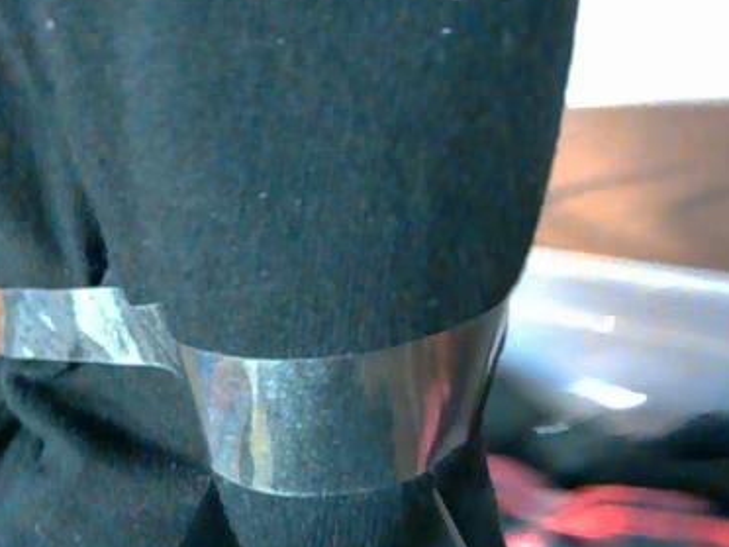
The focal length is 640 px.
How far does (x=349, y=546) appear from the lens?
0.07m

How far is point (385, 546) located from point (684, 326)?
251 mm

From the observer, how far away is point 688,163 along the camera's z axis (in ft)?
1.47

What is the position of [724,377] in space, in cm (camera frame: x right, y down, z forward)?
(15.9, 4.6, 29.2)

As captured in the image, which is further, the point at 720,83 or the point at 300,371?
the point at 720,83

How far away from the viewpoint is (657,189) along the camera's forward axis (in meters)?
0.45

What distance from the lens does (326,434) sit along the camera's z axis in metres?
0.07

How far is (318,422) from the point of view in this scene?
0.07 m

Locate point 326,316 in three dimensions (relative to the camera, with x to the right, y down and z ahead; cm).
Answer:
(-0.4, 0.4, 6.4)

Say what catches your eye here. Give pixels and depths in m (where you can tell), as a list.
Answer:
- black garment [255, 142]
- plaid cloth [647, 520]: 0.249 m
- container wall [686, 344]: 0.286 m

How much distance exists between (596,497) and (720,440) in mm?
92

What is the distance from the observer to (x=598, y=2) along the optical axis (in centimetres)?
43.5

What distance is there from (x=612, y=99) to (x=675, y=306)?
0.28 meters

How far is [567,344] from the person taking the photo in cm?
34.1

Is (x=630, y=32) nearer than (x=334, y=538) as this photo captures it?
No

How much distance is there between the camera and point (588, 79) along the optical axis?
49.6cm

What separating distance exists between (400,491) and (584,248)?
41.1cm

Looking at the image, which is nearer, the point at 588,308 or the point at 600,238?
the point at 588,308
